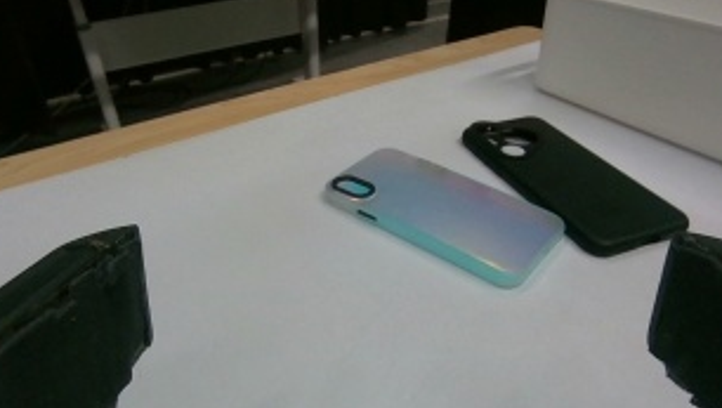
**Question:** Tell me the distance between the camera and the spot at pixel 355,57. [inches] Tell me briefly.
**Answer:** Somewhere near 93.9 inches.

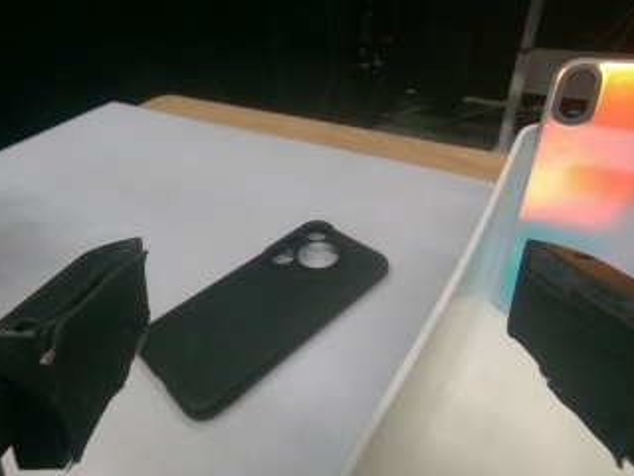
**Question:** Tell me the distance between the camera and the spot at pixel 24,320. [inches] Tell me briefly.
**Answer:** Somewhere near 2.4 inches.

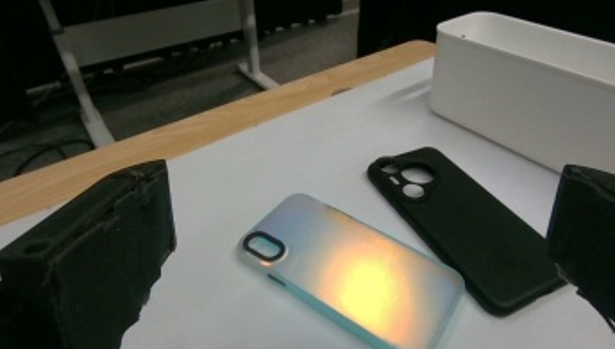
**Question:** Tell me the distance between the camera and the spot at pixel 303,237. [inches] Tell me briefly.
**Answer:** Somewhere near 11.1 inches.

